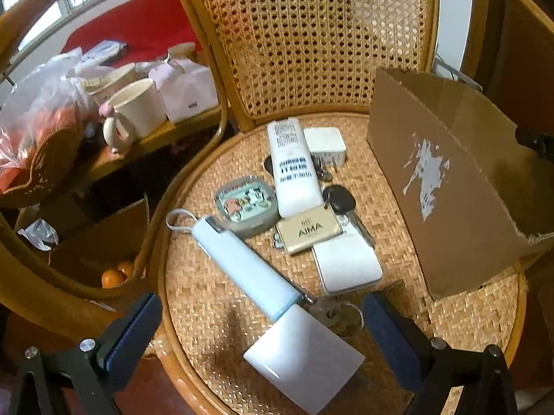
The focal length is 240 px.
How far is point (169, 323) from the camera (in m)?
0.189
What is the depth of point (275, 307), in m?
0.158
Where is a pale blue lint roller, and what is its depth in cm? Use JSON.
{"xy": [278, 304], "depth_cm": 15.8}
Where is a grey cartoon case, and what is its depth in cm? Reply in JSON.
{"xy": [248, 205], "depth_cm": 21.6}
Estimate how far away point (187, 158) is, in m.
0.566
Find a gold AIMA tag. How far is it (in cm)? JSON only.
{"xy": [309, 230], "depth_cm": 19.9}
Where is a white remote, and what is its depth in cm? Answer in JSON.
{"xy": [295, 169], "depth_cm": 21.9}
